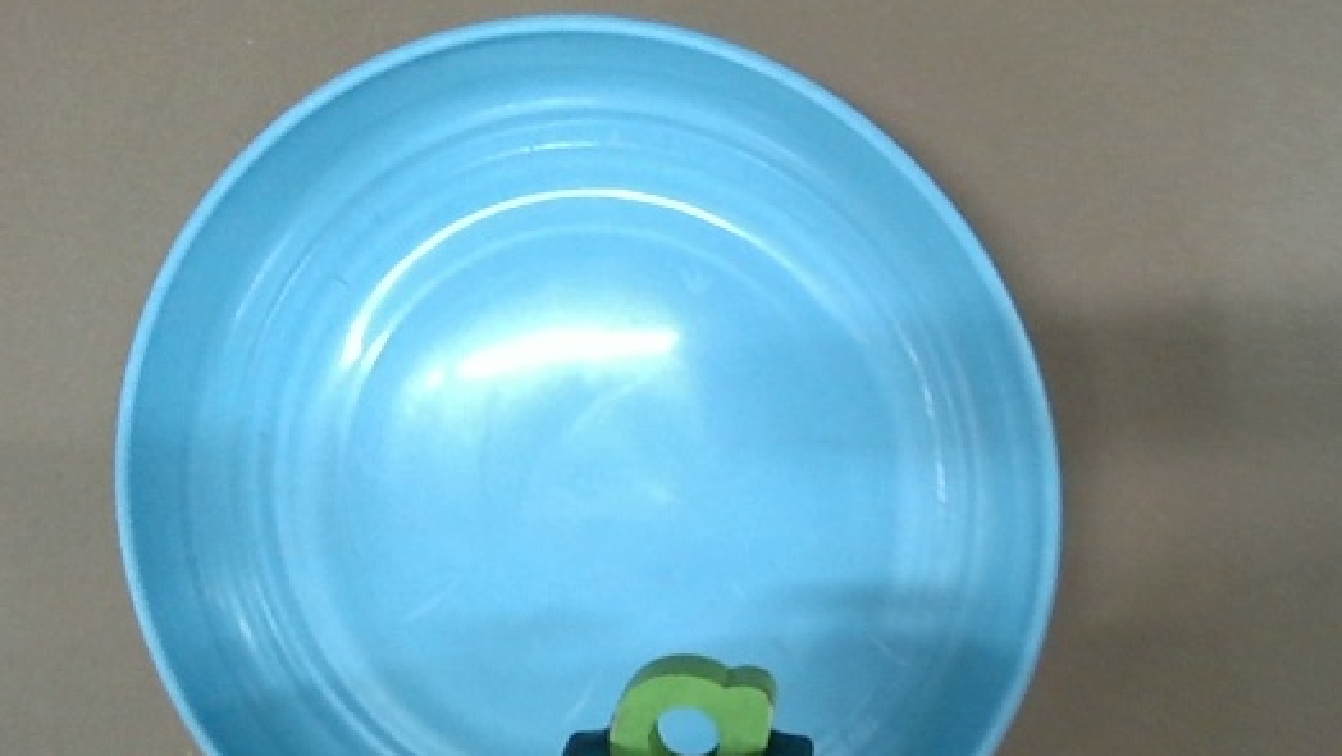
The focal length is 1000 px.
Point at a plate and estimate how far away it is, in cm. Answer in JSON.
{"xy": [572, 354], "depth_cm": 22.4}
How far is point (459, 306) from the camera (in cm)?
22.5
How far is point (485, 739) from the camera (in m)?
0.236
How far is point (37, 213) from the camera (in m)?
0.237
